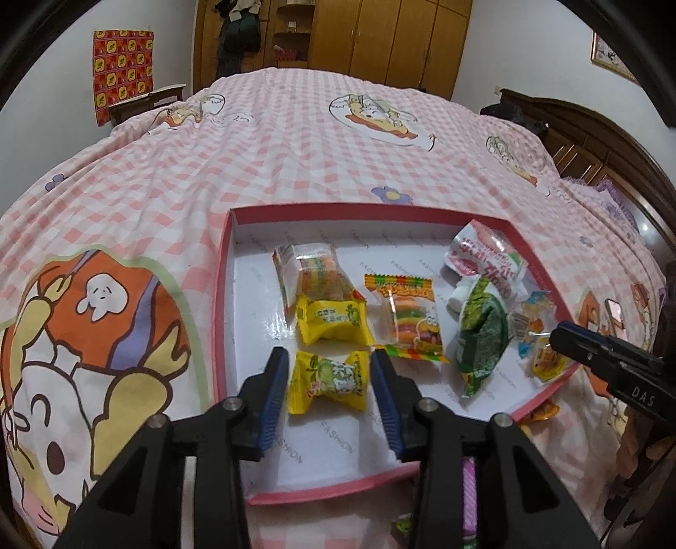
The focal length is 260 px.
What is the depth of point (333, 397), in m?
0.120
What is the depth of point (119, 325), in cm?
12.0
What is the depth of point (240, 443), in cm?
6.2
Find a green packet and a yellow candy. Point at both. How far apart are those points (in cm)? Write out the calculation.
Green packet: pixel (484, 324), depth ~ 12.4 cm
Yellow candy: pixel (341, 321), depth ~ 13.9 cm
Offset across the image ~ 8.0 cm
Depth offset = 13.9 - 12.4 = 1.5 cm
Straight-line distance = sqrt(offset across the image**2 + depth offset**2) = sqrt(8.0**2 + 1.5**2) = 8.1 cm
